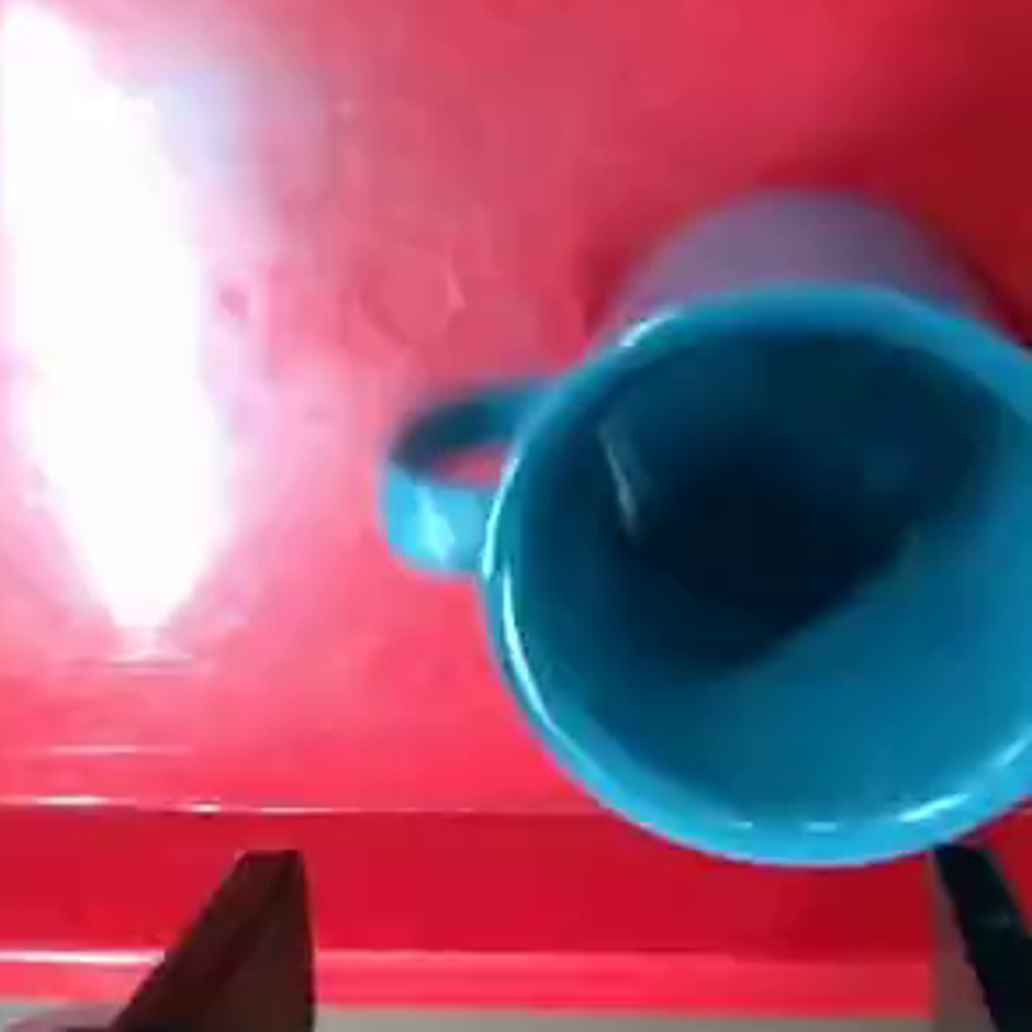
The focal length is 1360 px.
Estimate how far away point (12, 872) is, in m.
0.27
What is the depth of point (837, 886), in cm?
25.0
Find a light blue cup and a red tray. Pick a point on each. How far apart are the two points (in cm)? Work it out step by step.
Light blue cup: at (802, 550), depth ≈ 22.8 cm
Red tray: at (173, 15), depth ≈ 20.5 cm
Gap in the image plane ≈ 12.8 cm
Depth gap = 22.8 − 20.5 = 2.3 cm
Straight-line distance = √(gap in the image plane² + depth gap²) = √(12.8² + 2.3²) = 13.0 cm
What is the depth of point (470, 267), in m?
0.22
